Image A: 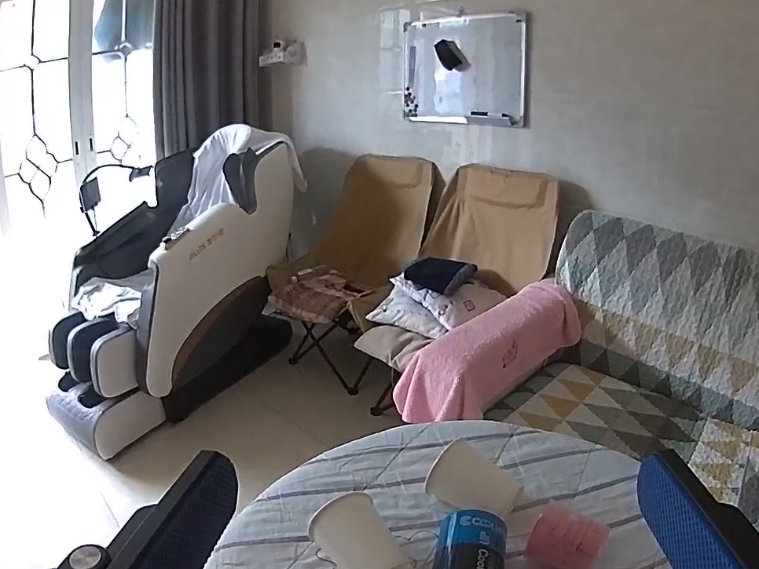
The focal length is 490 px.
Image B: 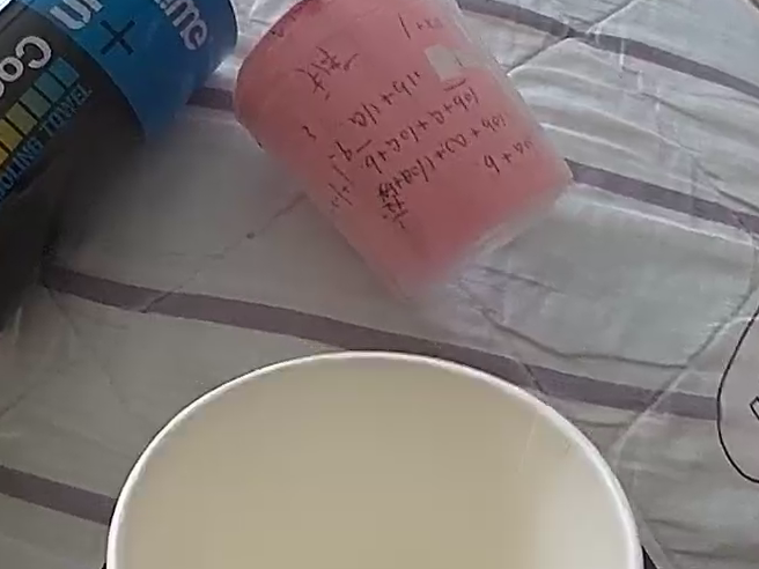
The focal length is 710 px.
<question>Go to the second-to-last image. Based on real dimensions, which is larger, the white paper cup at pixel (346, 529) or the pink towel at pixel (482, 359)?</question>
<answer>the pink towel</answer>
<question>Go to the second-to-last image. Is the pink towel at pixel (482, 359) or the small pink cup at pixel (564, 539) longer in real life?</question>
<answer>the pink towel</answer>
